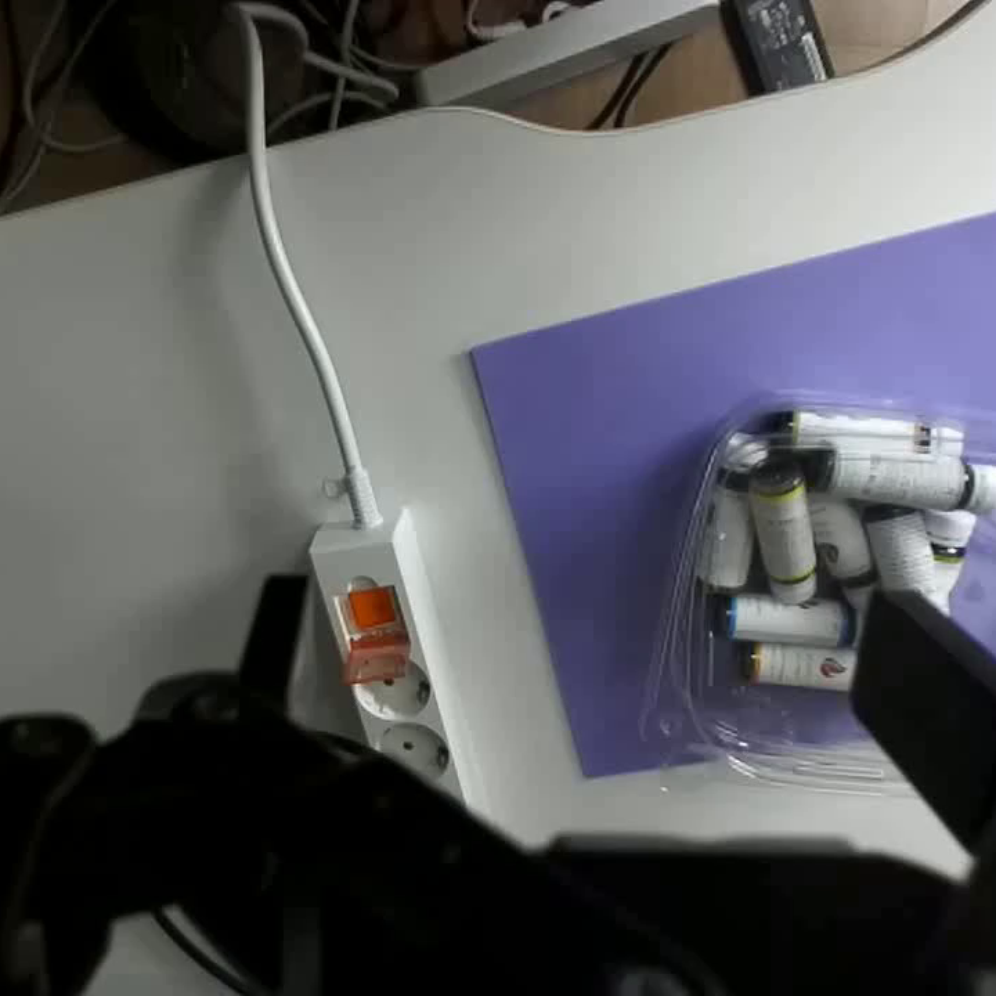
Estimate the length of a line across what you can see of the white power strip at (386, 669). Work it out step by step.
Physical size ~ 5.3 cm
Opposite edges: (348, 680), (444, 654)
Apparent size = sqrt((444 - 348)**2 + (680 - 654)**2) = 99 px
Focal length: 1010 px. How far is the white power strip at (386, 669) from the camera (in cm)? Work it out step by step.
Depth = focal length * physical size / apparent size = 1010 * 5.3 / 99 = 54.1 cm
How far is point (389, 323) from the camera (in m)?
0.51
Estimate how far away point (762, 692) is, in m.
0.54
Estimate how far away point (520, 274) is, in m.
0.48
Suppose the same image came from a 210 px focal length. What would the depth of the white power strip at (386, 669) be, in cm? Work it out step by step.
Depth = focal length * physical size / apparent size = 210 * 5.3 / 99 = 11.2 cm
